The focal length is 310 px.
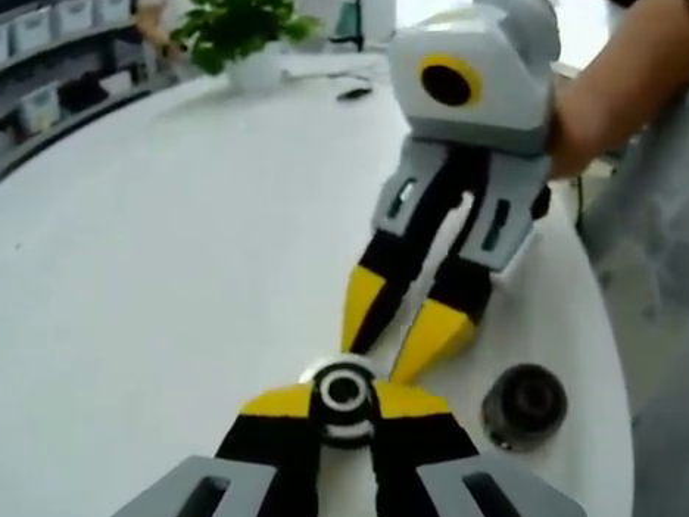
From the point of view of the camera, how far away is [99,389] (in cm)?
12.9

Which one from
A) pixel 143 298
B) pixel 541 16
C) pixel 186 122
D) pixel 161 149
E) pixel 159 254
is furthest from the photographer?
pixel 186 122

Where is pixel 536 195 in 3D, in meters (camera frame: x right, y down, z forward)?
(0.089, -0.028, 0.123)

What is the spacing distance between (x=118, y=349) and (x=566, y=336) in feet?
0.91

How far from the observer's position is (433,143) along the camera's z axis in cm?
16.7

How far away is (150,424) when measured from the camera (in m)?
0.12

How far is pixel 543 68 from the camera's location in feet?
0.34

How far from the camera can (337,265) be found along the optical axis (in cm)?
21.1

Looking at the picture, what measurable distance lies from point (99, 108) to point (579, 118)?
7.843 feet

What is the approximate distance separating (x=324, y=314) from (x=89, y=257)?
8.92 inches

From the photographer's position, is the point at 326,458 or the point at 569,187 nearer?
the point at 326,458

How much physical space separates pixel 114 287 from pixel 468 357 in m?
0.24

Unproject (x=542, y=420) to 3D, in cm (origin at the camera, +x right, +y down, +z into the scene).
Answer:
(8.9, 7.4, 10.7)

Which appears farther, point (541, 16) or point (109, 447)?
point (109, 447)

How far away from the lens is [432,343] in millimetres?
129

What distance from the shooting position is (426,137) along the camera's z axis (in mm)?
168

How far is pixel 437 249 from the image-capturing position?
22.2 centimetres

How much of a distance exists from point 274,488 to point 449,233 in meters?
0.22

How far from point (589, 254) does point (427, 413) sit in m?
0.26

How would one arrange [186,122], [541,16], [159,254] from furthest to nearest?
[186,122], [159,254], [541,16]

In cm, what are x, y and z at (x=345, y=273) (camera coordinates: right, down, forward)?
(0.1, 1.0, 20.5)

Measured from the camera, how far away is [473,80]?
108 mm

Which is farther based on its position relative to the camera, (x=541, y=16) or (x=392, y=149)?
(x=392, y=149)
